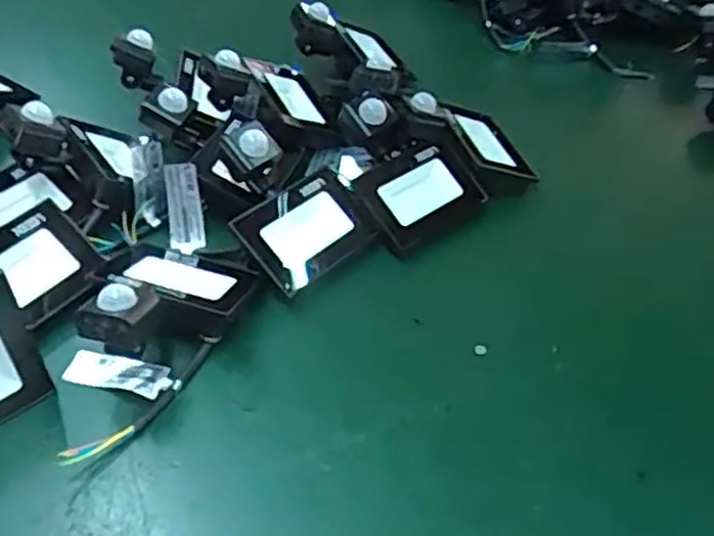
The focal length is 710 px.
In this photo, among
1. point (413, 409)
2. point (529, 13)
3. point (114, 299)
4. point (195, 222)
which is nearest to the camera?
point (114, 299)

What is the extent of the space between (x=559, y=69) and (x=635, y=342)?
414 mm

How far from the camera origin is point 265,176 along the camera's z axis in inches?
22.64

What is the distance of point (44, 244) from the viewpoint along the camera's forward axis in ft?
1.752

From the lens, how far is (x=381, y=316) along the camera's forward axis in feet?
1.788

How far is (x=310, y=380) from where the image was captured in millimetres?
502

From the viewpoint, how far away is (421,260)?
1.938ft

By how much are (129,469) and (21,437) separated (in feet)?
0.258

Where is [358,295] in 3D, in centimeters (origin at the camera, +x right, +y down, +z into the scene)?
(0.1, 2.1, 56.0)

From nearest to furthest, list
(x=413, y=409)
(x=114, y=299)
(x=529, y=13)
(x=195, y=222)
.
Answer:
(x=114, y=299) → (x=413, y=409) → (x=195, y=222) → (x=529, y=13)

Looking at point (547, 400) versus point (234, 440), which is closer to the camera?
point (234, 440)

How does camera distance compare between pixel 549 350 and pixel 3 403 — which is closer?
pixel 3 403

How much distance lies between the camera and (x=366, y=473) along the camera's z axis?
0.457m

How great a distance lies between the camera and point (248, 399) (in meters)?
0.487

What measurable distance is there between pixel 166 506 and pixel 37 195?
289 millimetres

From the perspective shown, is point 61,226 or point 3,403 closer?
point 3,403

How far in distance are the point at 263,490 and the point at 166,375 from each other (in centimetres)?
10.7

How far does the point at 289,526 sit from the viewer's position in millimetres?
432

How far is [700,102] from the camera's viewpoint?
0.783 meters

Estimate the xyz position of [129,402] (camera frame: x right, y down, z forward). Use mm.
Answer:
(-154, 91, 479)

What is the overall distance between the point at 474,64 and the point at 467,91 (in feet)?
0.165

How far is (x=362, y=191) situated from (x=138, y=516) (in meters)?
0.298

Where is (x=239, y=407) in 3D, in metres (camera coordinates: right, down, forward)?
(-0.080, 0.095, 0.482)
